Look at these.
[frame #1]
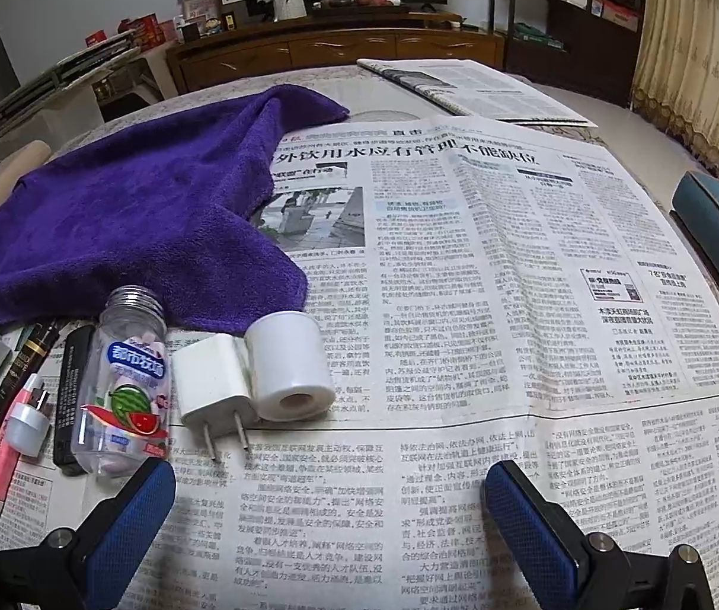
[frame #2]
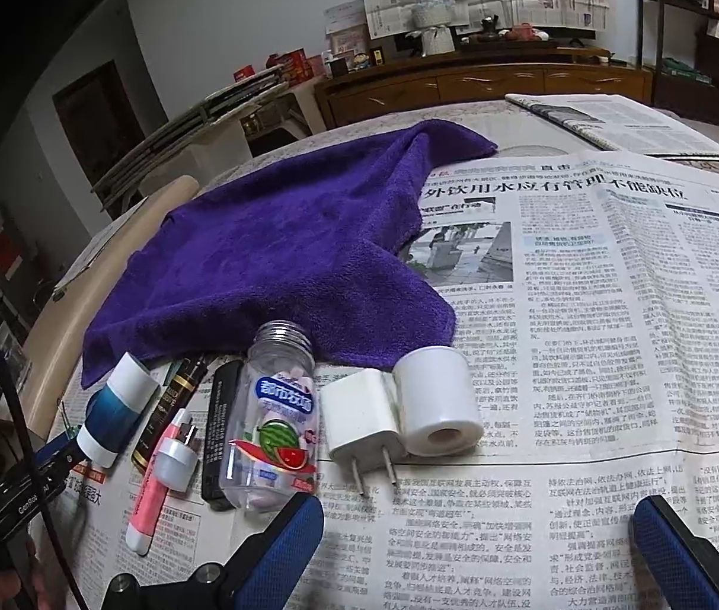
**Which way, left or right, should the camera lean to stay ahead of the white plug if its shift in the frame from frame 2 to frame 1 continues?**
left

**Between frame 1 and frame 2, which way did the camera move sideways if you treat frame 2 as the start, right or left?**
right

